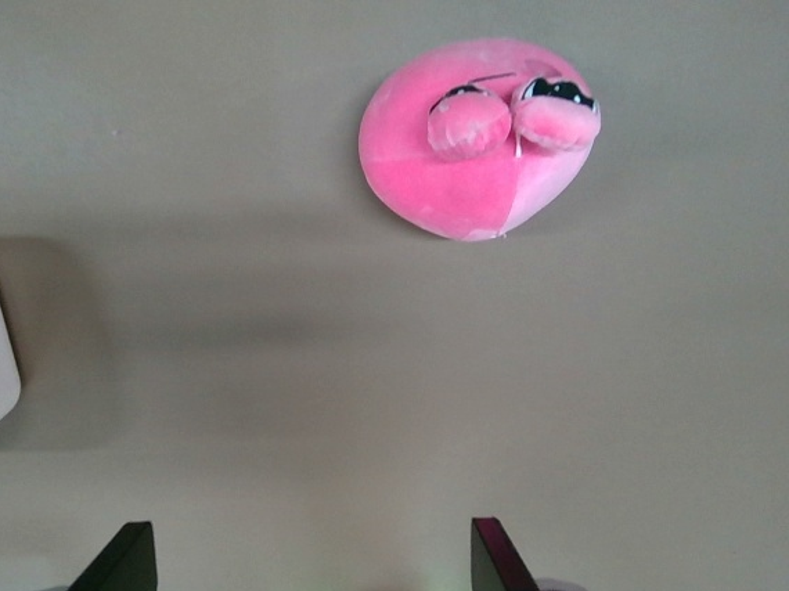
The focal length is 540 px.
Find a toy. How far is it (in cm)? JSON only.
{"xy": [482, 128], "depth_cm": 31.2}
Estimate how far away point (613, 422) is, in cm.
59.1
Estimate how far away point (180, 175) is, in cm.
52.6
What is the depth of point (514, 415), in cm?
59.5
